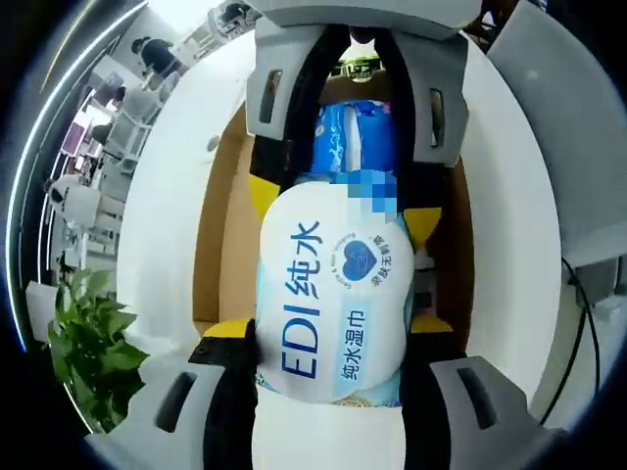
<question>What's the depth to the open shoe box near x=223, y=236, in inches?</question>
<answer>10.9</answer>
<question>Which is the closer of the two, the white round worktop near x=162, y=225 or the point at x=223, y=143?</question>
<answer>point at x=223, y=143</answer>
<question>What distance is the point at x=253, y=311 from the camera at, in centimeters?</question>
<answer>23.4</answer>
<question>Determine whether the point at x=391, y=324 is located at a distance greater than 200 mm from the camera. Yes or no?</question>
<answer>No</answer>
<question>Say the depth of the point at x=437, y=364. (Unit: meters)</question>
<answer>0.053</answer>
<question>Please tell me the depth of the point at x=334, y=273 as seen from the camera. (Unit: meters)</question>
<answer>0.087</answer>
